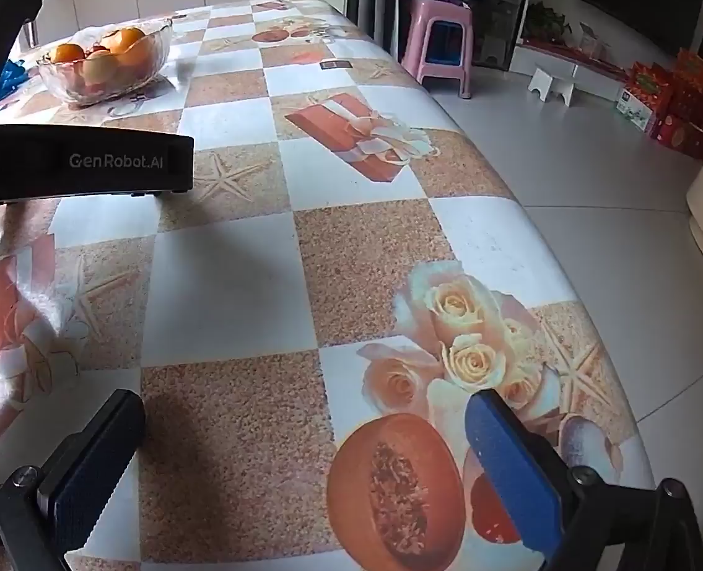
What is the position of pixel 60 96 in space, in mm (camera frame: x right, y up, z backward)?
(-231, 157, -213)

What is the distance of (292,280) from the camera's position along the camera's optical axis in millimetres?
139

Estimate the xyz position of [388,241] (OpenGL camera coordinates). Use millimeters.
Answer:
(15, 18, -154)

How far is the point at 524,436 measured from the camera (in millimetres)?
82

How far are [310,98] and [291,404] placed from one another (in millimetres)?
203

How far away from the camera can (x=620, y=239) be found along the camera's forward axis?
1126 mm

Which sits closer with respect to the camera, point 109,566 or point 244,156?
point 109,566

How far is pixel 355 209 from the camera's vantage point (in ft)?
0.540

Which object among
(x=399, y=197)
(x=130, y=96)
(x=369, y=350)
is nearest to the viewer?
(x=369, y=350)

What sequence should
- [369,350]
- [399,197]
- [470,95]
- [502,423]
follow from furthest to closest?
[470,95] > [399,197] > [369,350] > [502,423]

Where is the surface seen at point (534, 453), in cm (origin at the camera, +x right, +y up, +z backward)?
(4.4, -3.9, -7.6)

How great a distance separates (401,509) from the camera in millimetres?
93

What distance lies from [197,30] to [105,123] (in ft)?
0.880

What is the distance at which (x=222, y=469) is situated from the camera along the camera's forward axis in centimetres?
9.6

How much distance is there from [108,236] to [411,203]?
14.0 cm

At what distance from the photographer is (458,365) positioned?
4.83 inches

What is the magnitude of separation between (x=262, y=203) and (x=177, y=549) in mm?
141

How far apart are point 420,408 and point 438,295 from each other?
4.5 cm

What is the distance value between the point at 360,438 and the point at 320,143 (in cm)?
15.4

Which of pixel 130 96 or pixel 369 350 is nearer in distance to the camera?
pixel 369 350

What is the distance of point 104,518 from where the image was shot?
7.9 centimetres

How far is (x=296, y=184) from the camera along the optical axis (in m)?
0.174

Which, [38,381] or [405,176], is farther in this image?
[405,176]
